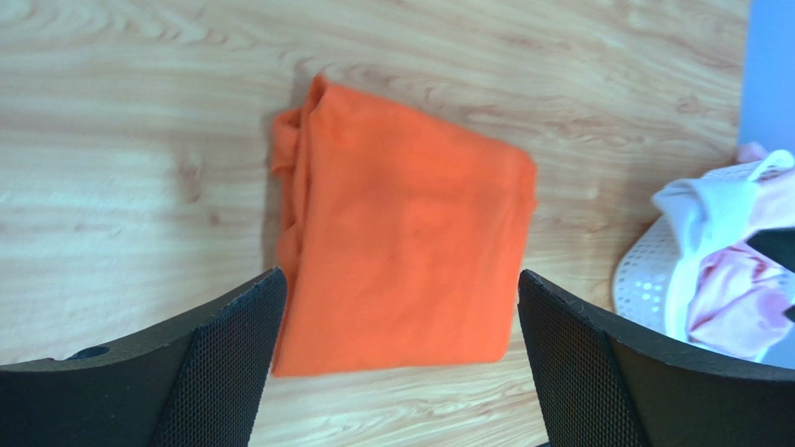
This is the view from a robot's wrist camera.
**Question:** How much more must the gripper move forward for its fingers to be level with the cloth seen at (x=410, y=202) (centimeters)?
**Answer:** 13.9

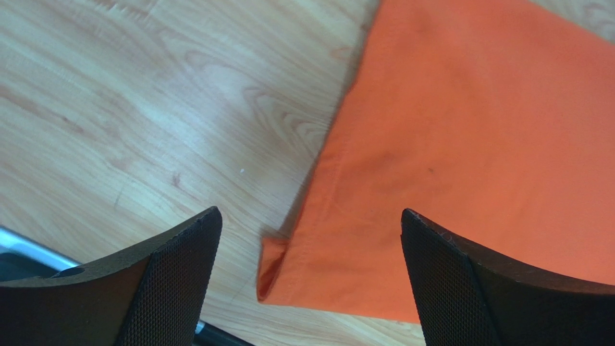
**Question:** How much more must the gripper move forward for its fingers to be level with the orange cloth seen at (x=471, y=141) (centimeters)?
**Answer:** 10.1

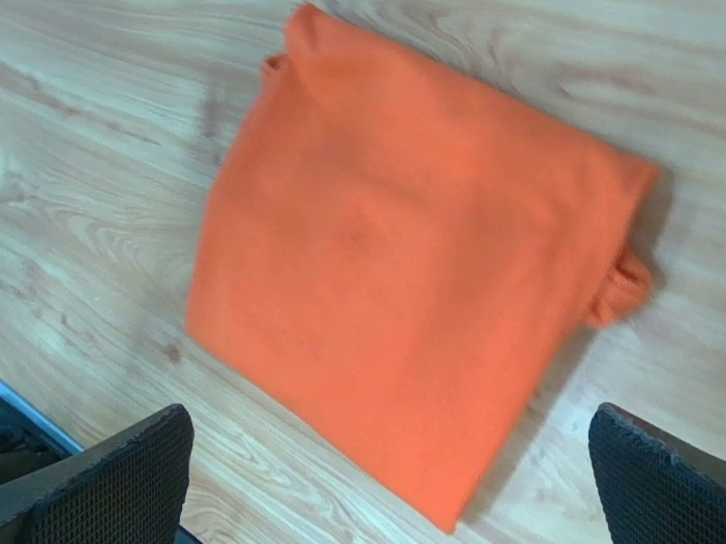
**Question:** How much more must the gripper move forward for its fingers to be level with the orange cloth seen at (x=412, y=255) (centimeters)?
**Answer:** 16.9

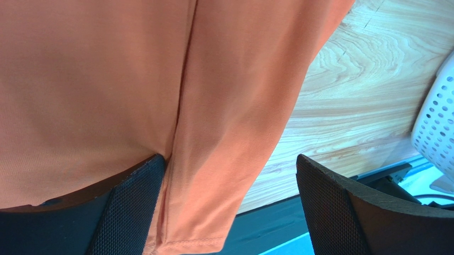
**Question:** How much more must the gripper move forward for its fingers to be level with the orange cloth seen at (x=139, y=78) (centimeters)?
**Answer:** 1.3

